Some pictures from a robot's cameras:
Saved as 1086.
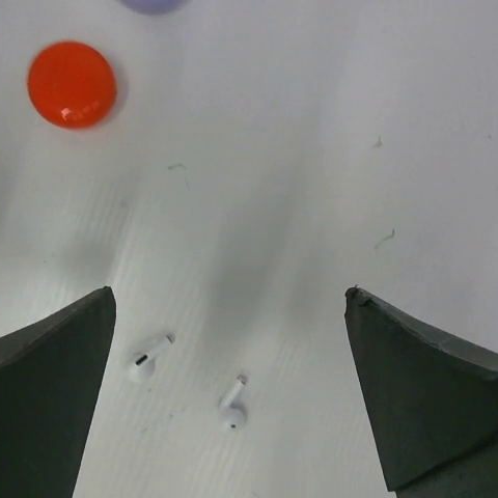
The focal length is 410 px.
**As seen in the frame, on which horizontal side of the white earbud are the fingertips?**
Right

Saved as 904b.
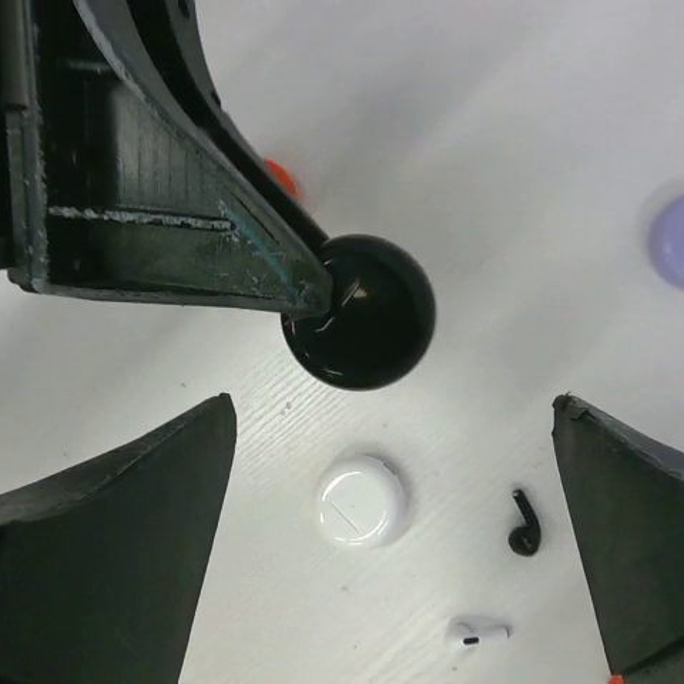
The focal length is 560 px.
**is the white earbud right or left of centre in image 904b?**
Right

